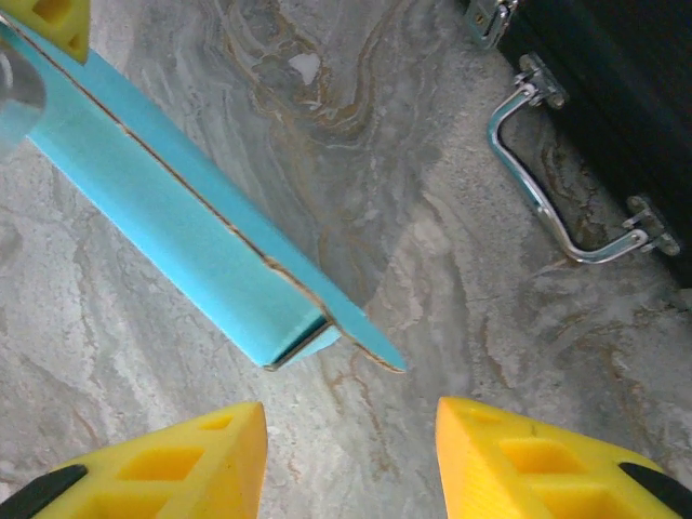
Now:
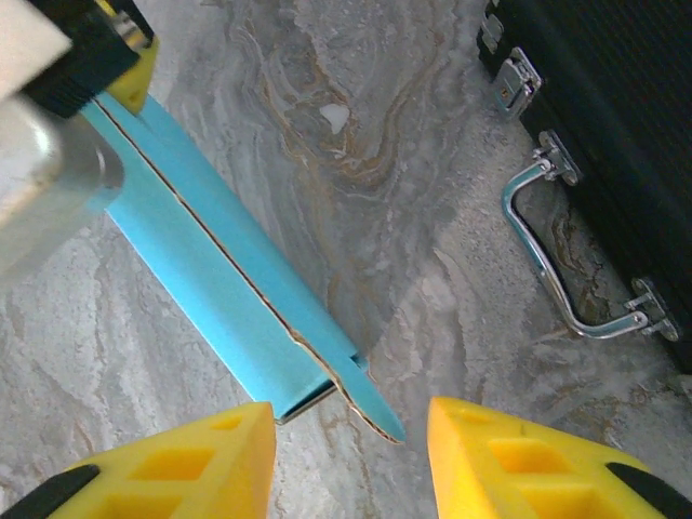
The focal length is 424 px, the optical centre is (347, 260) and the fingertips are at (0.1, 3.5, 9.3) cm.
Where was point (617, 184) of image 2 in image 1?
[606, 99]
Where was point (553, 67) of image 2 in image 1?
out of view
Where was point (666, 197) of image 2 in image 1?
[659, 105]
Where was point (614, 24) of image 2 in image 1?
out of view
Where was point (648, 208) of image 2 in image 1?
[641, 120]
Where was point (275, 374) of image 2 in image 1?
[258, 319]
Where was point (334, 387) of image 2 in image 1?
[327, 323]
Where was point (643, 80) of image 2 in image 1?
out of view
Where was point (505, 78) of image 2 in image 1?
[479, 3]
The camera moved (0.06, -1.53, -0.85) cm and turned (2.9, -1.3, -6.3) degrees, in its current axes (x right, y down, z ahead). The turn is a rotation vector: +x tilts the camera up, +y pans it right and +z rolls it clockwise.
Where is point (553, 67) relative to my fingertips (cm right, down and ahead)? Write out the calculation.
In image 1: out of view, so can't triangulate
Depth by eye ≈ 21.5 cm
Right of the camera ≈ 10.6 cm
Down from the camera ≈ -9.9 cm
Offset = (right, down, depth) - fingertips = (10.6, -9.9, 21.5) - (0.1, 3.5, 9.3) = (10.5, -13.4, 12.2) cm
Is that point where the fingertips would close? no
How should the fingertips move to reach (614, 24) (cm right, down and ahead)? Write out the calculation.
In image 1: out of view, so can't triangulate
Depth by eye ≈ 21.2 cm
Right of the camera ≈ 13.6 cm
Down from the camera ≈ -12.0 cm
Offset = (right, down, depth) - fingertips = (13.6, -12.0, 21.2) - (0.1, 3.5, 9.3) = (13.5, -15.5, 11.9) cm
Is that point where the fingertips would close? no
